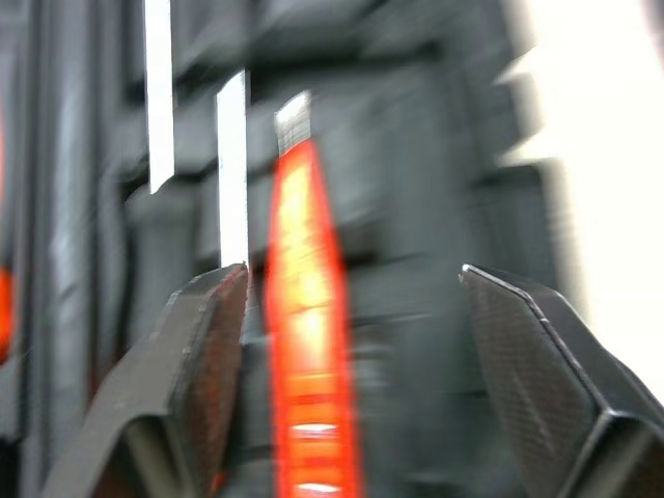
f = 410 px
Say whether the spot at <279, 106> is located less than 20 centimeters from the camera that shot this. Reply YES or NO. YES
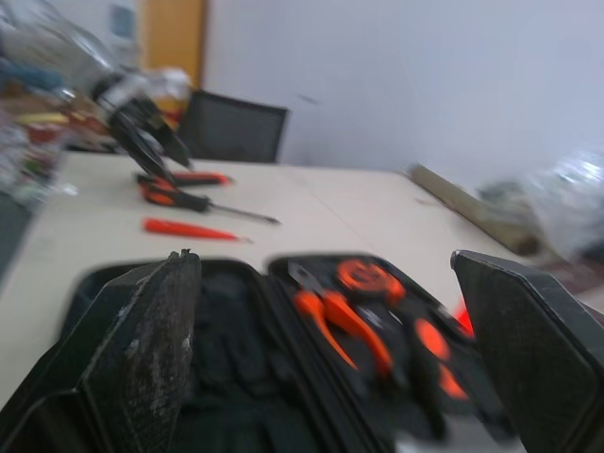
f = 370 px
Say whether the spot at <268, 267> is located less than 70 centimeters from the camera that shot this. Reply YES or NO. YES
